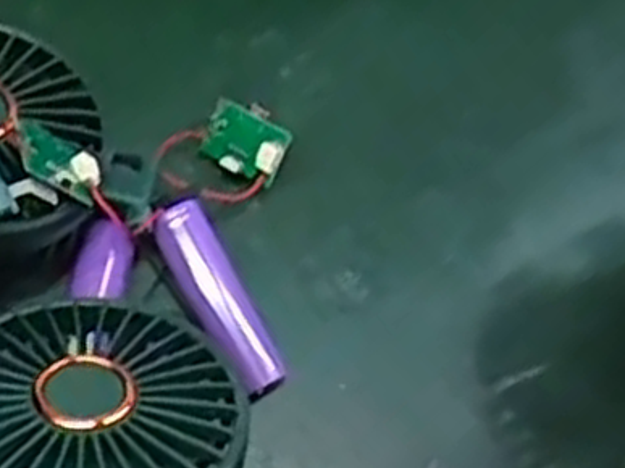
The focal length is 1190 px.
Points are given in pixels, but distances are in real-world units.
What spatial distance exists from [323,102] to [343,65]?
1.6cm

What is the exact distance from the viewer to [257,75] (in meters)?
0.430

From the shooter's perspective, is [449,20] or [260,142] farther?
[449,20]

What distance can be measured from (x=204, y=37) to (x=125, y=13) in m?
0.032

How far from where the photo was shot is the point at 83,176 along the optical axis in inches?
13.76

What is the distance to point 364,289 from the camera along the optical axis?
0.408 m

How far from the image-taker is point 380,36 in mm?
447

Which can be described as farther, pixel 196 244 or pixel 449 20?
pixel 449 20

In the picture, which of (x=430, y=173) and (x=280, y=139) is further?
(x=430, y=173)

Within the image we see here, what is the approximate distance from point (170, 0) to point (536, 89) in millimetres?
142

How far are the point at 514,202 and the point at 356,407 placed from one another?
0.098m

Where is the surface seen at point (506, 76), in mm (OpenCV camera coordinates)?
(73, -60, 468)

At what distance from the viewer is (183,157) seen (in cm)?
41.8

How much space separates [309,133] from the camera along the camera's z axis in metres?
0.427

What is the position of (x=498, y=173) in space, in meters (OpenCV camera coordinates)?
(0.067, -0.022, 0.442)

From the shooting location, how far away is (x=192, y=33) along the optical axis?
0.435 meters

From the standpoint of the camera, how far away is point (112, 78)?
1.425ft

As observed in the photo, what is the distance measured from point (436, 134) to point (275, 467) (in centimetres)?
14.0

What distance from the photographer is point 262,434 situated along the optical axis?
1.281ft

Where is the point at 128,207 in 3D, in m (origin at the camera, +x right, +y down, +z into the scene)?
(-0.059, -0.009, 0.381)

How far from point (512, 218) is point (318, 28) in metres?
0.097
